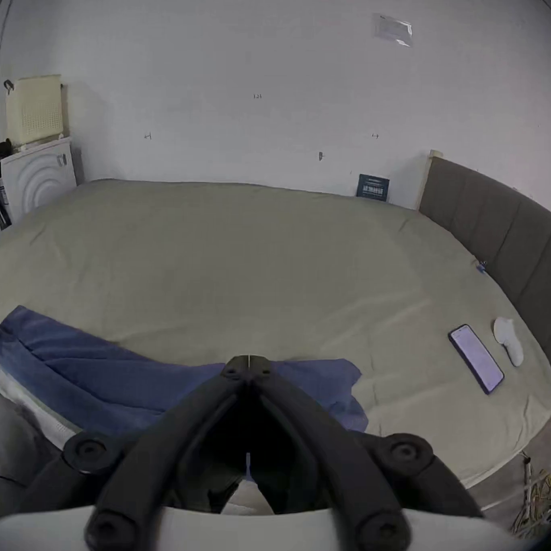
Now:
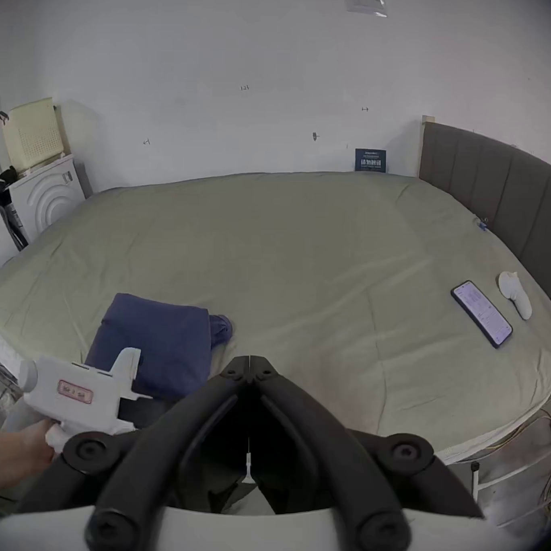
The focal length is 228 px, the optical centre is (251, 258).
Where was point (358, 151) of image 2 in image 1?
[361, 177]
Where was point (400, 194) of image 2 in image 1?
[400, 227]
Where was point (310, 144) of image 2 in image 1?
[314, 163]
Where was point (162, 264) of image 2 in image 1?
[147, 270]
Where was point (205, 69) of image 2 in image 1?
[220, 71]
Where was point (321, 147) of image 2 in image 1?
[325, 168]
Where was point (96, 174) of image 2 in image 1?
[92, 162]
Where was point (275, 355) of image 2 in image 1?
hidden
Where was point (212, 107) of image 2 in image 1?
[221, 111]
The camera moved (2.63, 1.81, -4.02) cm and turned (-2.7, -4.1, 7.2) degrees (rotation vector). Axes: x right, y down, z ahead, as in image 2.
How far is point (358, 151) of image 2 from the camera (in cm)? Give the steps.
In image 1: (361, 177)
Lens distortion: too large to triangulate
Depth ≈ 105.0 cm
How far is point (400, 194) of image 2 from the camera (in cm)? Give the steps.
In image 1: (400, 227)
Lens distortion: too large to triangulate
Depth ≈ 74.5 cm
